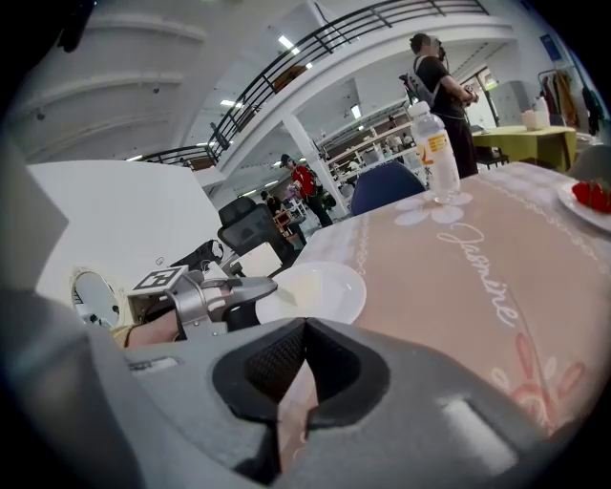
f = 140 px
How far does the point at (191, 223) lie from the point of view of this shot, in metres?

1.372 m

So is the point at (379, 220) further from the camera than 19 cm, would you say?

yep

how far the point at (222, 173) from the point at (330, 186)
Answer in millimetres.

2910 mm

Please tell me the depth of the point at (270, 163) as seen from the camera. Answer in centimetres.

413.2 cm

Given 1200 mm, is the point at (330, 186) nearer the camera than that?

nope

